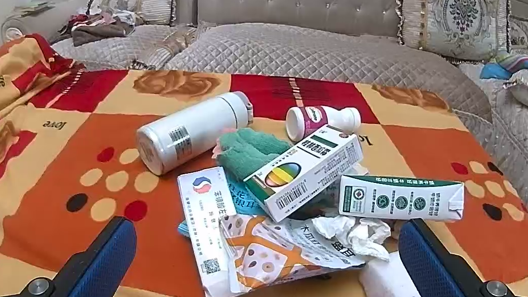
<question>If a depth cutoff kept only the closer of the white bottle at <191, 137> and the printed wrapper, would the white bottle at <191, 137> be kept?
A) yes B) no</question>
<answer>B)</answer>
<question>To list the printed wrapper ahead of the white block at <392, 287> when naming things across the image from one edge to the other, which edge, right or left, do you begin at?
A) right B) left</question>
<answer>B)</answer>
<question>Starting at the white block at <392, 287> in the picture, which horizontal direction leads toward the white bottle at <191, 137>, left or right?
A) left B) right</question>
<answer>A)</answer>
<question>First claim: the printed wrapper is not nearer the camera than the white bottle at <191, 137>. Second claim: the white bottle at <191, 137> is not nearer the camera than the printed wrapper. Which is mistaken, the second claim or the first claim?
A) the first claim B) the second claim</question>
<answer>A)</answer>
